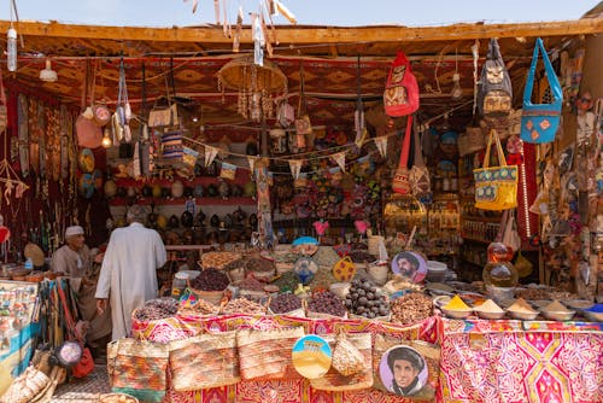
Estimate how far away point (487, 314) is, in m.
3.170
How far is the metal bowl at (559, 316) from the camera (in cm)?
312.3
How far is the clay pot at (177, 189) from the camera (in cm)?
803.1
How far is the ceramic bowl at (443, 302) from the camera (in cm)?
350.4
